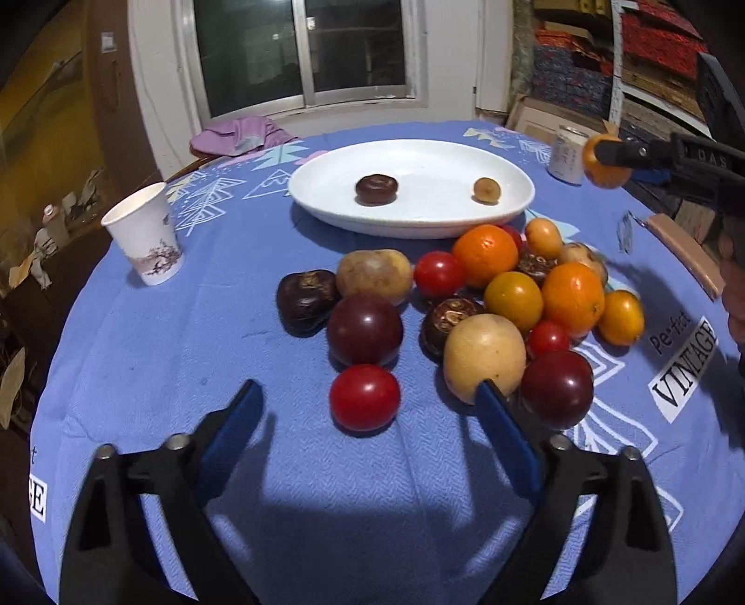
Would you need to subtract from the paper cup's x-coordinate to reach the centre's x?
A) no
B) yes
A) no

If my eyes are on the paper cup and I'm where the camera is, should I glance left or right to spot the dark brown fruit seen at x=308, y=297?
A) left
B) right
B) right

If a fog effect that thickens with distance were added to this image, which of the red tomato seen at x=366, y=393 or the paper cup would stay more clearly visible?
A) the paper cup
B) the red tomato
B) the red tomato

